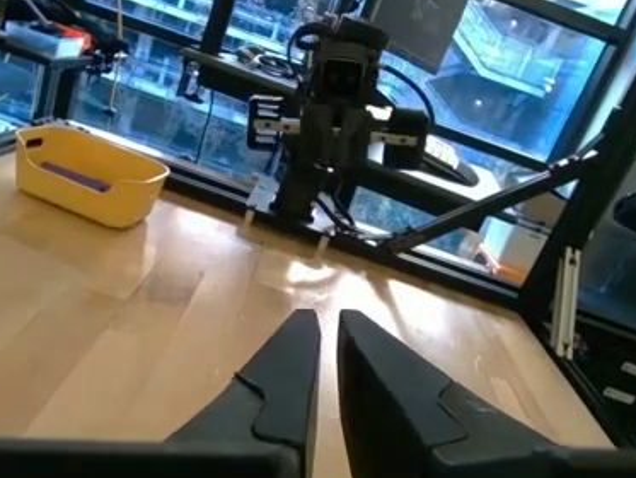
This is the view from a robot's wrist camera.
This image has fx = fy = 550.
<question>Which is closer to where the photo was taken from, the spot at pixel (144, 118) or the spot at pixel (393, 444)?</question>
<answer>The spot at pixel (393, 444)</answer>
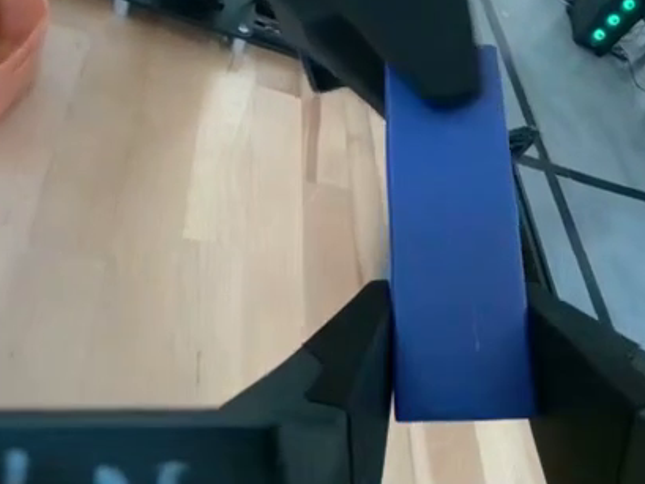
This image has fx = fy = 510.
<question>Which is closer to where the photo was taken from, the spot at pixel (604, 100) or the spot at pixel (406, 76)?</question>
<answer>The spot at pixel (406, 76)</answer>
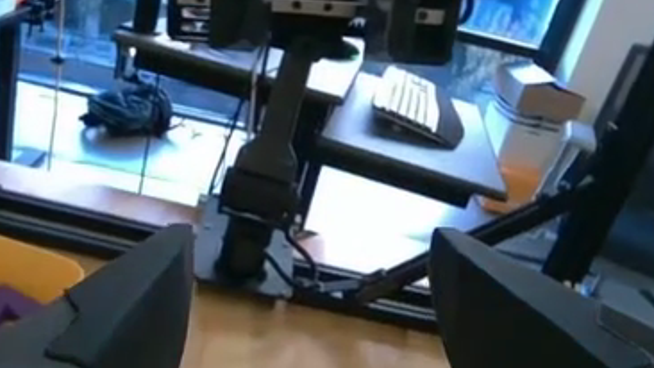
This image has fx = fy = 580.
<question>Which is closer to where the photo was taken from, the spot at pixel (370, 177) or the spot at pixel (124, 11)?</question>
<answer>The spot at pixel (370, 177)</answer>
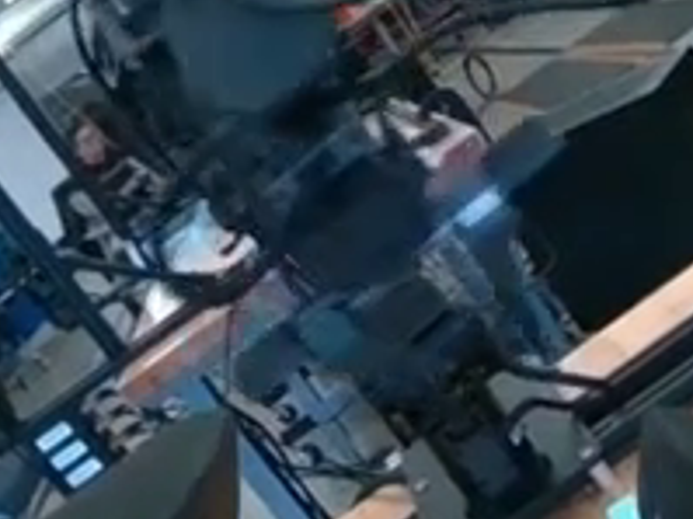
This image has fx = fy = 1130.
<question>Which is closer to where the photo was taken from, the spot at pixel (95, 461) or the spot at pixel (569, 123)?</question>
<answer>The spot at pixel (95, 461)</answer>
